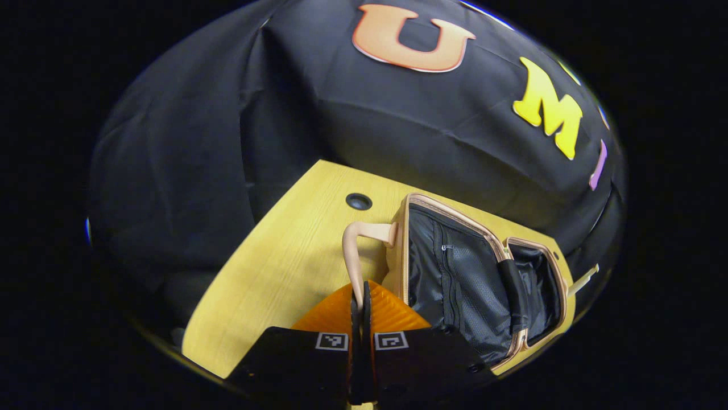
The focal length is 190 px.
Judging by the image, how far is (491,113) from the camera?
278mm

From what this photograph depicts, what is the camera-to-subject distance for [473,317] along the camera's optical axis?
13.8 cm

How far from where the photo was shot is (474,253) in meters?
0.22

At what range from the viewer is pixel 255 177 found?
0.43 m

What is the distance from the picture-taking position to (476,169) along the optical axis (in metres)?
0.37

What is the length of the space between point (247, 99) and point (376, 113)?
0.992ft

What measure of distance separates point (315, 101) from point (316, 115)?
1.48 inches

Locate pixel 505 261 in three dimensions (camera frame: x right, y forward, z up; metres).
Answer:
(0.220, 0.203, -0.096)

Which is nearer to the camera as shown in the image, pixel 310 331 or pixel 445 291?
pixel 310 331

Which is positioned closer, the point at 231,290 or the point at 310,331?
the point at 310,331

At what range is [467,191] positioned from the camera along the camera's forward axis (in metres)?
0.42

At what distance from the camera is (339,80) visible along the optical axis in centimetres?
28.9

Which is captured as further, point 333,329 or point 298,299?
point 298,299

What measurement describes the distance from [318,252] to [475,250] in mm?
224

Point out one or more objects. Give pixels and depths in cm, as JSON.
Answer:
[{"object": "small beige suitcase", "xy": [455, 274], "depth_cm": 18.8}, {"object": "wooden table", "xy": [284, 267], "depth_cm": 17.4}]

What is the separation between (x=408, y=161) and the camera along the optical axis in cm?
39.3

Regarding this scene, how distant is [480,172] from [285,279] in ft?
1.54

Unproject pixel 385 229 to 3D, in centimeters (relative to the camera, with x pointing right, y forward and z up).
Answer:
(2.3, 18.1, -2.6)
